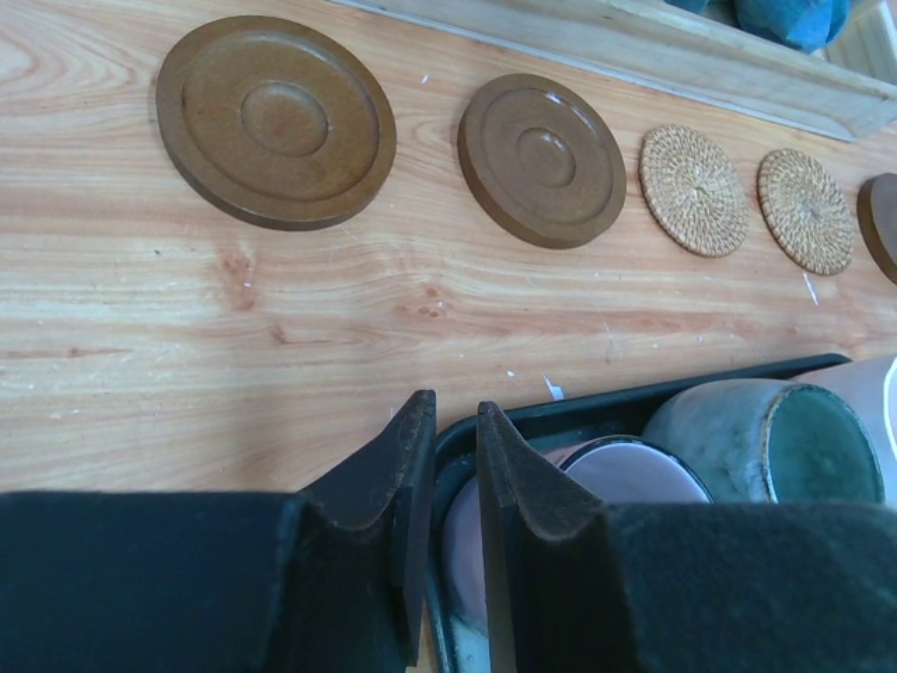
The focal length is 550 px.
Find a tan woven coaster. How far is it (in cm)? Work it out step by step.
Position in the image: (693, 189)
Opposite edges: (666, 126), (720, 255)
Size in pixels = √((720 − 666)² + (255 − 126)²) = 140 px
Physical size ≈ 9.8 cm
Depth = focal length × physical size / size in pixels = 550 × 9.8 / 140 = 38.5 cm
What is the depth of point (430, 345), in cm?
27.0
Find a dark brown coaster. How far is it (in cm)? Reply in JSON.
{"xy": [278, 125], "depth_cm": 25.8}
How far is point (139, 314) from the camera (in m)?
0.220
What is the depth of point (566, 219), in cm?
31.2
